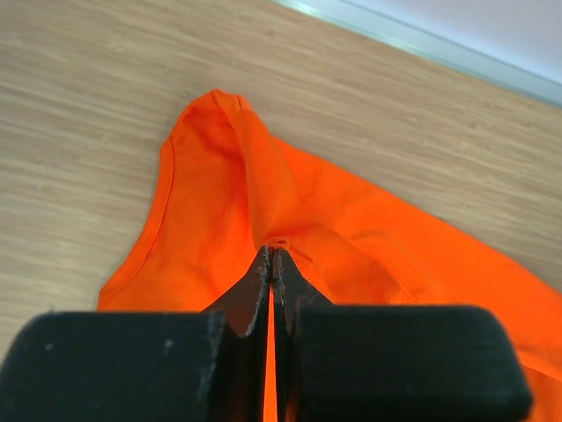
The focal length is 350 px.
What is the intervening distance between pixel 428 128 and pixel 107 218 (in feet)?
1.065

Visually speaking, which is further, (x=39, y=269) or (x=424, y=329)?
(x=39, y=269)

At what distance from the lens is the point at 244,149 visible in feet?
0.846

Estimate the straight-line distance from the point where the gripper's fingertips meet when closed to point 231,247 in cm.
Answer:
16.7

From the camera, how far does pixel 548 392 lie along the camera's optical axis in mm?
381

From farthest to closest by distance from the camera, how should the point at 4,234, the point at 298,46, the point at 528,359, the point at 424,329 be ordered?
the point at 528,359 > the point at 298,46 > the point at 4,234 > the point at 424,329

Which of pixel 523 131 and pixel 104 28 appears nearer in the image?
pixel 104 28

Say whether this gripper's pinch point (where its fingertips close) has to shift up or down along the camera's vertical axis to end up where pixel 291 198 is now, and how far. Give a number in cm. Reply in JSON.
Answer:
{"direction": "up", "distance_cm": 2.8}

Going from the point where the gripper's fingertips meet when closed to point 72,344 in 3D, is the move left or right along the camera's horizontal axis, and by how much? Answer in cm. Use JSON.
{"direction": "left", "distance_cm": 1.6}

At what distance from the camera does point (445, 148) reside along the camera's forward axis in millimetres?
364

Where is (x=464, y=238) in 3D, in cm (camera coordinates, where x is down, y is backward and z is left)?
(2.7, -36.0, -19.3)

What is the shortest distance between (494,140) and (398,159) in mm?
120

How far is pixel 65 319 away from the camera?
0.033 m

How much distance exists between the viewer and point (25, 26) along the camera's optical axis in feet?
0.935

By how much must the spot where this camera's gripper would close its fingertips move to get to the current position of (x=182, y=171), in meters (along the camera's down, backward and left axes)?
(-0.055, -0.157, 0.085)

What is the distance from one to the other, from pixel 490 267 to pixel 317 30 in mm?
304

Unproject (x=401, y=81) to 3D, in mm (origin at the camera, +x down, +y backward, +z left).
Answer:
(-136, -353, -124)

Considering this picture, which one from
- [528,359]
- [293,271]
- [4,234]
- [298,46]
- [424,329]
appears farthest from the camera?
[528,359]

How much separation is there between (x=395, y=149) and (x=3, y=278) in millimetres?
373

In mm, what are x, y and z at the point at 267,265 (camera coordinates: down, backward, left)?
(18, -121, 5)

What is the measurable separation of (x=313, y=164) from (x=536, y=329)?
30.6 centimetres

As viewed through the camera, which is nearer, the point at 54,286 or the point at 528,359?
the point at 54,286

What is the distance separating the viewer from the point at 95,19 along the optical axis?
0.296m

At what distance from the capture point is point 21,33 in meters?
0.285

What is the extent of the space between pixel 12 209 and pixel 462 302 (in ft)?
1.404

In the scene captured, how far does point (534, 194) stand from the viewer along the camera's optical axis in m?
0.387

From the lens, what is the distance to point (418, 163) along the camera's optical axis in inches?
14.07
